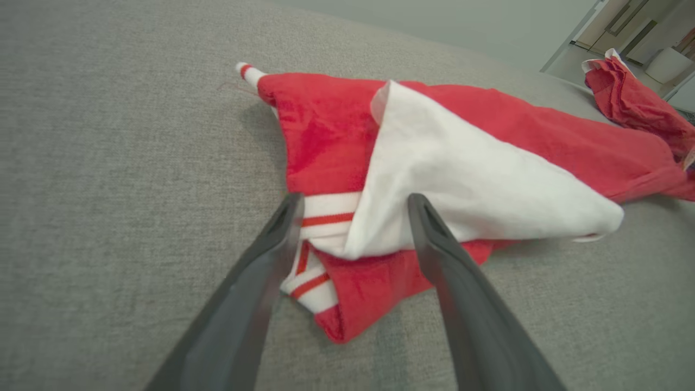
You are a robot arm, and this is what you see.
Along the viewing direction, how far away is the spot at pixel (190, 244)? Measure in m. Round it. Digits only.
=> 0.10
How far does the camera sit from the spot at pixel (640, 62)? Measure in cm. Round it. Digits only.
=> 298
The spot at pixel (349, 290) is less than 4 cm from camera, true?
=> nope
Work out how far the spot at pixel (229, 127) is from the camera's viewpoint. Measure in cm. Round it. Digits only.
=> 13
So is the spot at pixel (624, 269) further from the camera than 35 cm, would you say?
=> nope
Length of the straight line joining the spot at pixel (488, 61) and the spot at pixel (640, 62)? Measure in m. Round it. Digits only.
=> 4.42
